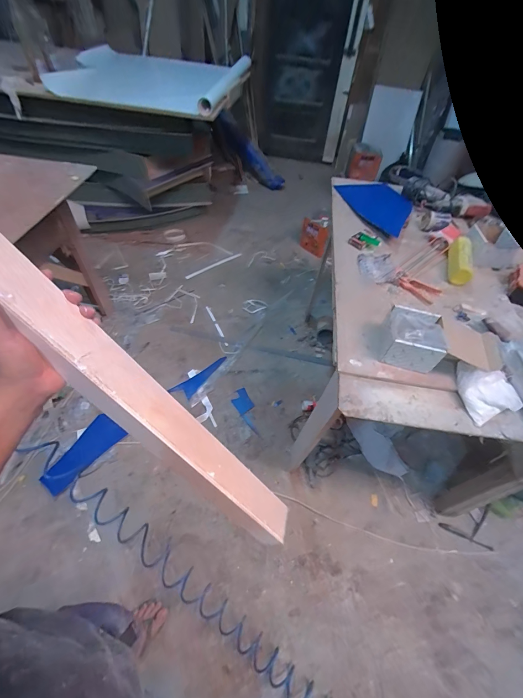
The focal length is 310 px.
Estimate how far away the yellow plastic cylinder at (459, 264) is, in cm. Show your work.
Opposite edges: (460, 235), (460, 286)
Real span ≈ 16.7 cm
Span in the image = 286 − 235 = 51 px
Distance = focal length × real span / span in the image = 310 × 16.7 / 51 = 101.5 cm
